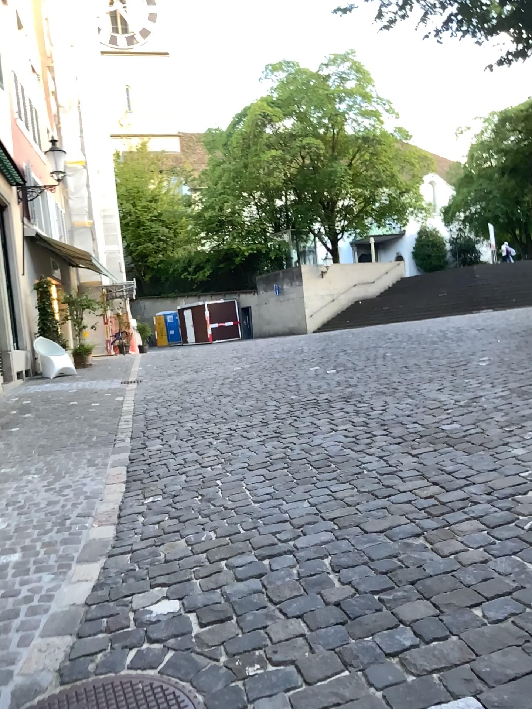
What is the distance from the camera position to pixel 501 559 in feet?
8.25

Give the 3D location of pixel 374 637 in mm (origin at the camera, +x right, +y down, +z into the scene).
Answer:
(384, 1020, 2082)

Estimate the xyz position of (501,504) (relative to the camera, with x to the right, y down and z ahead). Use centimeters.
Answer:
(121, 81, 304)

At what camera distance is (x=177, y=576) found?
109 inches

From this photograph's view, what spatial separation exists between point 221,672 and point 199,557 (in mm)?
939

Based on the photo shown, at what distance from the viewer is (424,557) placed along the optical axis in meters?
2.61

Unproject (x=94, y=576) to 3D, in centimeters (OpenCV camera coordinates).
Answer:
(-83, 112, 289)

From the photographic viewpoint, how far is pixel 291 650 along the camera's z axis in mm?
2082

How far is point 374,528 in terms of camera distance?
2957 mm

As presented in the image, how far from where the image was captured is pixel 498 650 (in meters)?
1.94

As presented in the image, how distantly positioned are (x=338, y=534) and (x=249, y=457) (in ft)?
5.78

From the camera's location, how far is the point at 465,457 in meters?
3.86

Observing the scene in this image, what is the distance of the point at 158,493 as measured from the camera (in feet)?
13.3

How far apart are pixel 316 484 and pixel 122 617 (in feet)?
5.27

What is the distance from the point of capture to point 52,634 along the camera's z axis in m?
2.42
